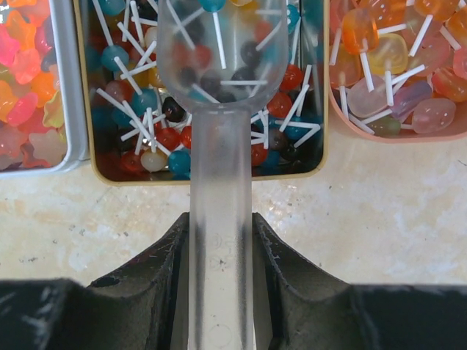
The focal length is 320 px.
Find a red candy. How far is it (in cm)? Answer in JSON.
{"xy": [280, 104], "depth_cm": 17.6}
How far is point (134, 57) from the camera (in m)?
0.173
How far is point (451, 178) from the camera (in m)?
0.213
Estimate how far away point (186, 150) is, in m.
0.187
